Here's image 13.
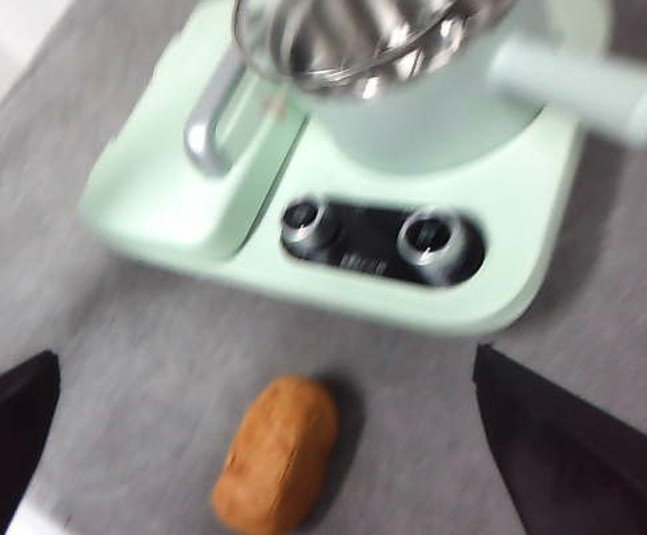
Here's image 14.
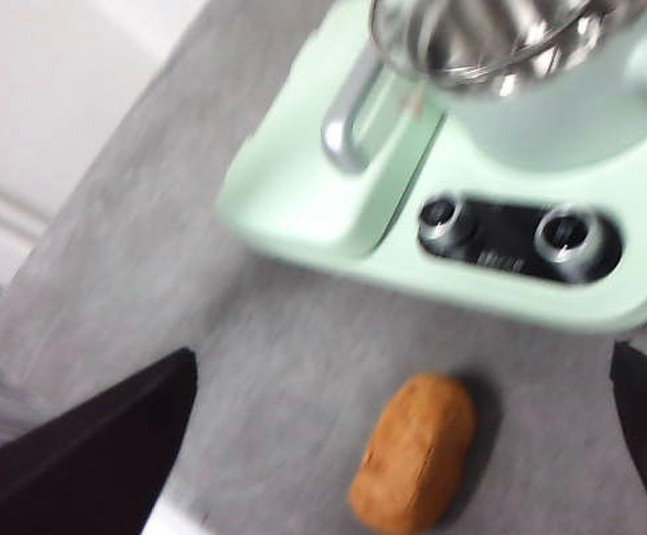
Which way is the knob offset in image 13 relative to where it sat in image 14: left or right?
left

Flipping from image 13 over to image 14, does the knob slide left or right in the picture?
right

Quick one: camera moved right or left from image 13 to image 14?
left

